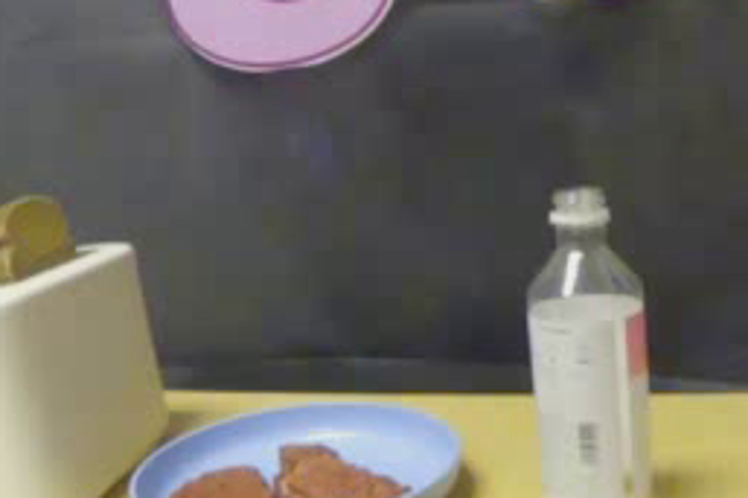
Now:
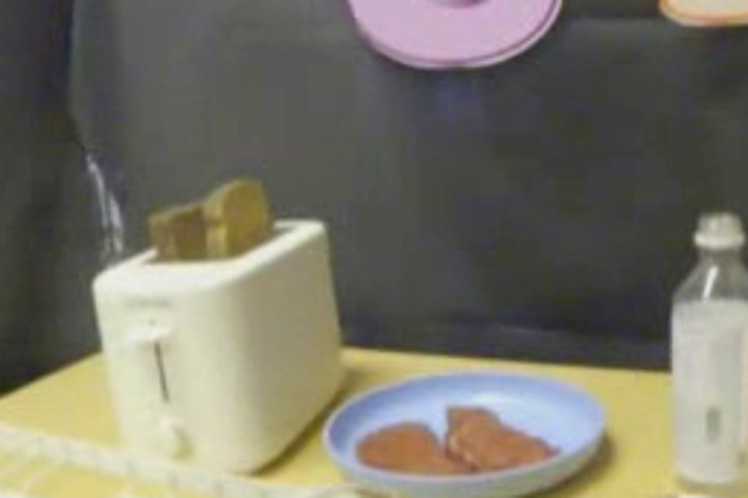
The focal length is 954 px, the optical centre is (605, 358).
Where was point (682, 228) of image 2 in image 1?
[537, 213]
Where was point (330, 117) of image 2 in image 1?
[149, 132]
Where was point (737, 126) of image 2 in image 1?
[599, 113]
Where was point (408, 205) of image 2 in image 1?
[238, 225]
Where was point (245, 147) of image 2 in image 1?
[56, 170]
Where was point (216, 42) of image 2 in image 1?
[29, 56]
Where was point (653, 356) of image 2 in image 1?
[517, 373]
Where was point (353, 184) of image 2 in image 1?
[175, 205]
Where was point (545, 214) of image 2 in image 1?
[385, 222]
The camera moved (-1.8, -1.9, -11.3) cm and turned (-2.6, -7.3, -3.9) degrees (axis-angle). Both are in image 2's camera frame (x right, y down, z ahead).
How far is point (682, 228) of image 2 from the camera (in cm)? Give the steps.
Match in image 1: (537, 213)
Lens distortion: too large to triangulate
Depth ≈ 89.7 cm
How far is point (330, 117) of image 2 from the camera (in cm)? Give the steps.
Match in image 1: (149, 132)
Lens distortion: too large to triangulate
Depth ≈ 97.3 cm
